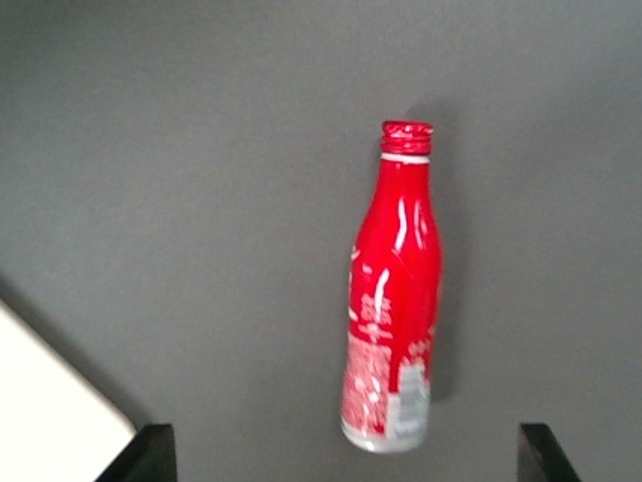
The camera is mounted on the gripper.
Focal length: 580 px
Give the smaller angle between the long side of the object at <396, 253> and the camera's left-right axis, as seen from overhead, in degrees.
87°

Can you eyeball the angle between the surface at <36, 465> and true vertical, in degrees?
89°

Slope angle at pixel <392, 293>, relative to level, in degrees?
4°

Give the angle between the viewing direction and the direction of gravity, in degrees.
13°

